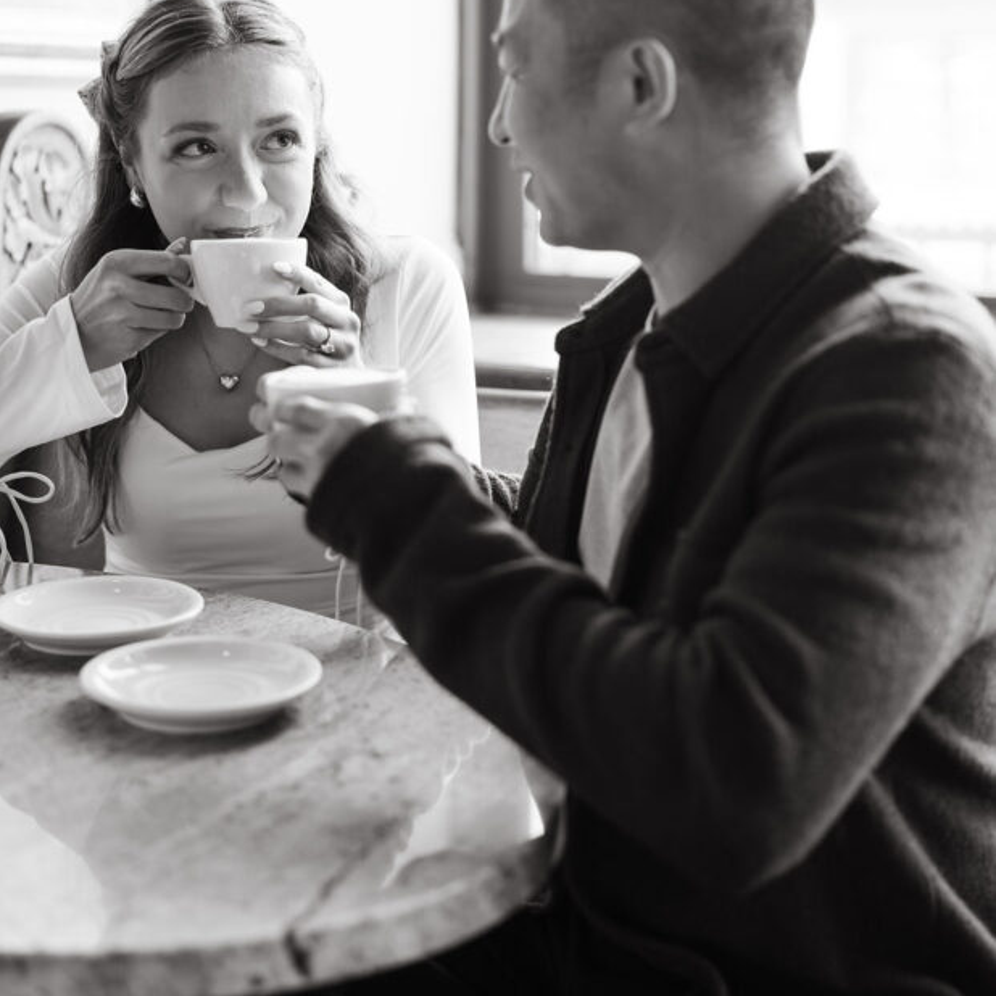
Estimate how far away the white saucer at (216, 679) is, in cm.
131.2
